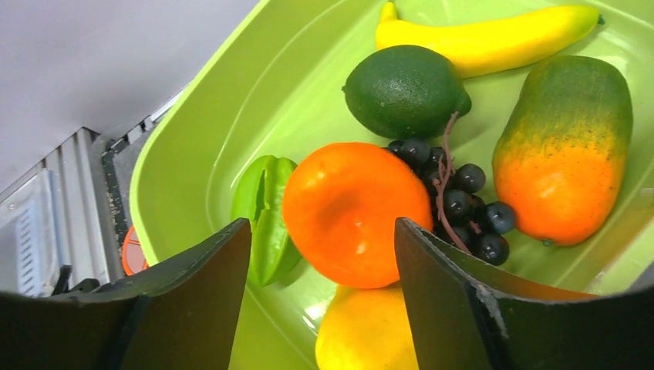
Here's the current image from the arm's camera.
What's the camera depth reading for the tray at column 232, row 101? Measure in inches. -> Approximately 11.2in.
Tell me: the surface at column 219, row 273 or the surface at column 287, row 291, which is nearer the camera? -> The surface at column 219, row 273, by the look of it.
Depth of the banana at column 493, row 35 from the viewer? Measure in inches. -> 8.9in or so.
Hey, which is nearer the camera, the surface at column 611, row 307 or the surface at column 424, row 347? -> The surface at column 611, row 307 is the nearer one.
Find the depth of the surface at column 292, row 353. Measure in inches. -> Approximately 8.9in.
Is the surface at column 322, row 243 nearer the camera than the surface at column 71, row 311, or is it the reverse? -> The surface at column 71, row 311 sits closer.
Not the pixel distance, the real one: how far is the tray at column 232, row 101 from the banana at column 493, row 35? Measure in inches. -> 8.1in
